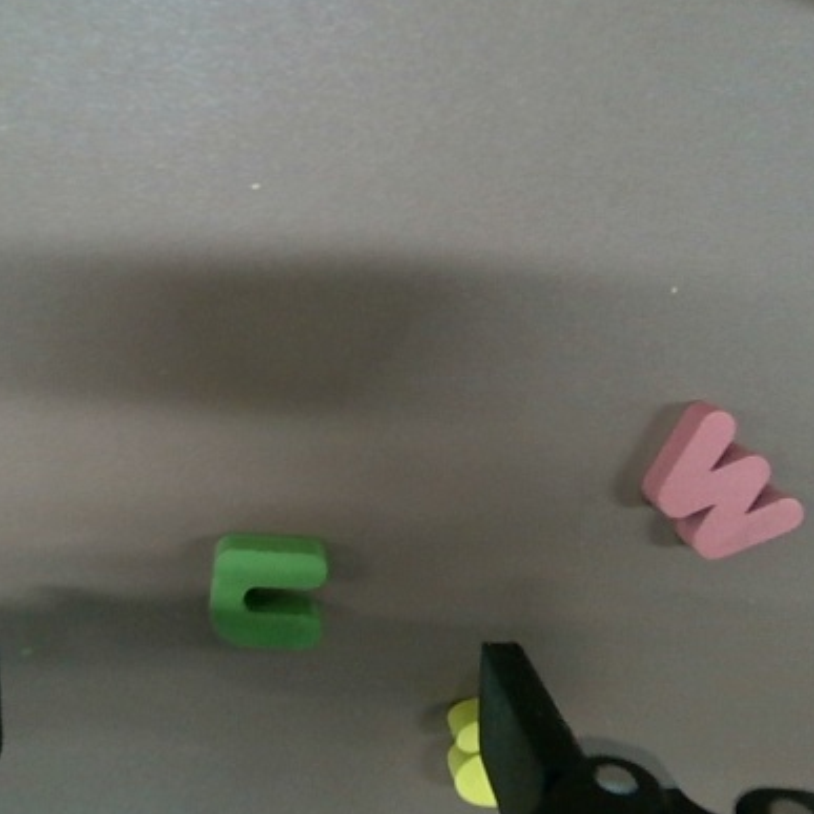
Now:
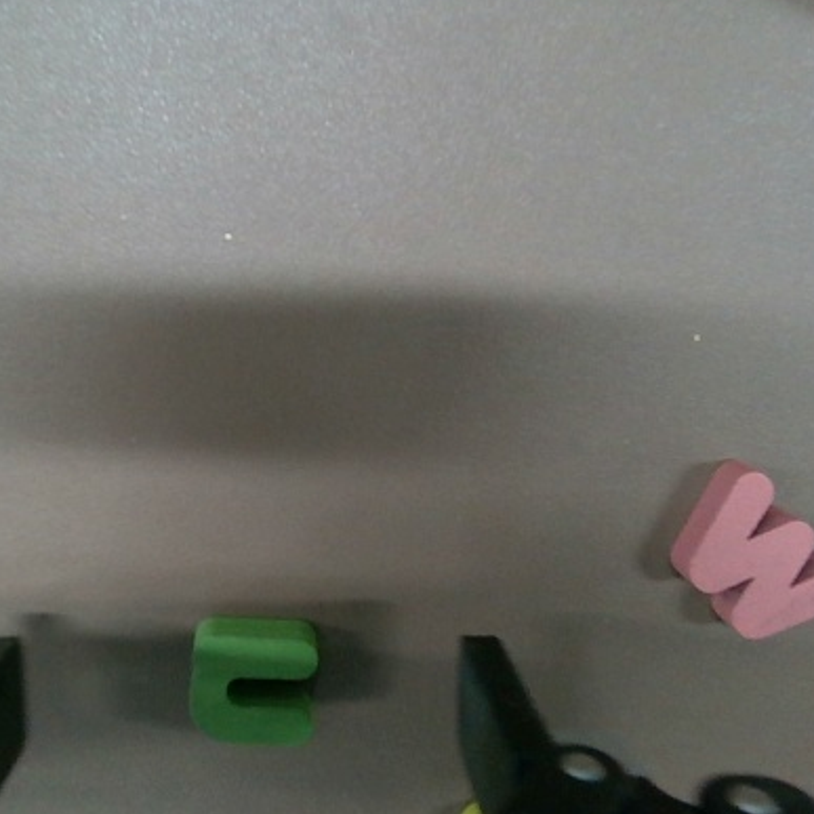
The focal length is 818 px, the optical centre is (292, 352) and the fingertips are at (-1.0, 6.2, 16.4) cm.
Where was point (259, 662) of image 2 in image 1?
[274, 574]
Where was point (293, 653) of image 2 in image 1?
[304, 566]
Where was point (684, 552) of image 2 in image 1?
[654, 482]
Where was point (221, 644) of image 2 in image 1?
[239, 558]
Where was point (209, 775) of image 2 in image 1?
[223, 676]
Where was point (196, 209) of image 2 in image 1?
[227, 160]
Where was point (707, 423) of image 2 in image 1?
[680, 368]
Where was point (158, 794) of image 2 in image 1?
[175, 698]
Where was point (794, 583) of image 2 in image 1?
[749, 510]
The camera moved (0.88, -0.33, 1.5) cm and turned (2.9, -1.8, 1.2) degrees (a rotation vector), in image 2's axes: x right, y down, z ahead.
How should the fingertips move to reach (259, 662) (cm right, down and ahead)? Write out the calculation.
Same point in image 1: (274, 574)
Lens distortion: small
With the camera's turn undone = (274, 574) rotated by (-2.9, 1.8, -1.2) degrees = (305, 619)
Parallax in x = 305 - 259 = 46 px
Pixels from centre = 305 - 292 = 13 px
Depth = (focal length * move right - pixels from centre * move ahead) / parallax = (818 * 0.88 - 13 * 1.5) / 46 = (719.84 - 19.5) / 46 = 700.34 / 46 = 15.2 cm
Right of the camera = (x - centre x) * depth / focal length = (259 - 292) * 15.2 / 818 = -0.6 cm
Down from the camera = (y - centre y) * depth / focal length = (662 - 352) * 15.2 / 818 = 5.8 cm
From the fingertips = (right, down, depth) - fingertips = (-0.6, 5.8, 15.2) - (-1.0, 6.2, 16.4) = (0.4, -0.4, -1.2) cm
Between the fingers? yes
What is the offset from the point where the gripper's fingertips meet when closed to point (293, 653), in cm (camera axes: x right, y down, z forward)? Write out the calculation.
Same point in image 1: (304, 566)
Lens distortion: small
With the camera's turn undone = (304, 566) rotated by (-2.9, 1.8, -1.2) degrees = (335, 611)
Parallax in x = 335 - 293 = 42 px
Pixels from centre = 335 - 292 = 43 px
Depth = (focal length * move right - pixels from centre * move ahead) / parallax = (818 * 0.88 - 43 * 1.5) / 42 = (719.84 - 64.5) / 42 = 655.34 / 42 = 15.6 cm
Right of the camera = (x - centre x) * depth / focal length = (293 - 292) * 15.6 / 818 = 0.0 cm
Down from the camera = (y - centre y) * depth / focal length = (653 - 352) * 15.6 / 818 = 5.7 cm
From the fingertips = (right, down, depth) - fingertips = (0.0, 5.7, 15.6) - (-1.0, 6.2, 16.4) = (1.0, -0.5, -0.8) cm
Between the fingers? yes
